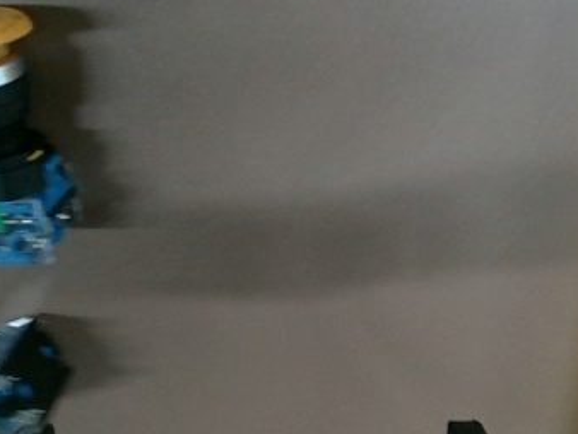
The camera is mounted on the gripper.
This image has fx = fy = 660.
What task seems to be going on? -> No clear task can be made out, as the photo mostly shows a bare surface with a few parts at its edges.
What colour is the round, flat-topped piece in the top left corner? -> Orange-yellow
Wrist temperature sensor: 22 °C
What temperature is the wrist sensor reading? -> The wrist temperature sensor reads 22 °C.
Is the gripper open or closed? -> Can't tell from this photo
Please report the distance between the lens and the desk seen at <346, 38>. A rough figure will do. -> The camera is separated from the desk seen at <346, 38> by 204 mm.
